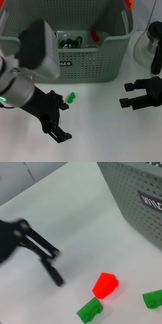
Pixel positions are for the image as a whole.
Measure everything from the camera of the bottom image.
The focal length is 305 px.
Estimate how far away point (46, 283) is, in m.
0.47
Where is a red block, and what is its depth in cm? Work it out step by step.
Pixel: (105, 284)
Edges: (96, 297), (114, 274)
Size in pixels = √((114 - 96)² + (297 - 274)²) = 29 px
True size ≈ 3.7 cm
Distance from the camera = focal length · true size / size in pixels = 305 · 3.7 / 29 = 38.9 cm
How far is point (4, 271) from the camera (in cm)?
55.1
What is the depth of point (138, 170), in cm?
31.0
